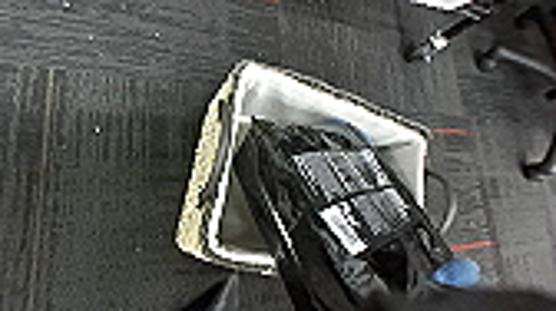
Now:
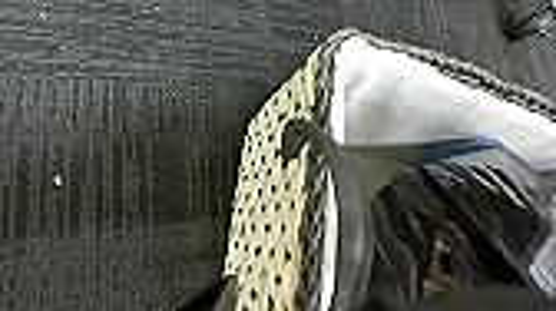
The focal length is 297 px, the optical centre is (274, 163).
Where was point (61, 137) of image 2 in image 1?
[99, 106]
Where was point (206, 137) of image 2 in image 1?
[183, 112]
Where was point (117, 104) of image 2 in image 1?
[131, 89]
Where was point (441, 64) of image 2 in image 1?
[299, 79]
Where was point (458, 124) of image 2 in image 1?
[321, 110]
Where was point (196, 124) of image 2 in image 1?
[177, 104]
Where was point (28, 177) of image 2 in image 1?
[81, 126]
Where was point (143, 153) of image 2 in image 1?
[145, 119]
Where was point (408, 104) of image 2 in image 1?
[289, 99]
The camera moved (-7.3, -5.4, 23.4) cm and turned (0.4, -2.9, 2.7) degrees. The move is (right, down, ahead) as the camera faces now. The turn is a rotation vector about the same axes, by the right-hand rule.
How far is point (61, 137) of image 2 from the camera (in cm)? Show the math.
Match in image 1: (99, 106)
Lens distortion: small
Corrected for the turn = (99, 106) rotated by (-0.4, 2.9, -2.7) degrees = (117, 117)
Disparity in x = 117 - 61 = 56 px
Pixels from centre = 117 - 274 = -157 px
Depth = (focal length * move right - pixels from centre * move ahead) / disparity = (297 * (-7.3) - (-157) * 23.4) / 56 = (-2168.1 - (-3673.8)) / 56 = 1505.7 / 56 = 26.9 cm
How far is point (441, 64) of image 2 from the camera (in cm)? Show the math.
Match in image 1: (299, 79)
Lens distortion: small
Corrected for the turn = (299, 79) rotated by (-0.4, 2.9, -2.7) degrees = (310, 79)
Disparity in x = 310 - 441 = -131 px
Pixels from centre = 310 - 274 = 36 px
Depth = (focal length * move right - pixels from centre * move ahead) / disparity = (297 * (-7.3) - 36 * 23.4) / (-131) = (-2168.1 - 842.4) / (-131) = -3010.5 / (-131) = 23.0 cm
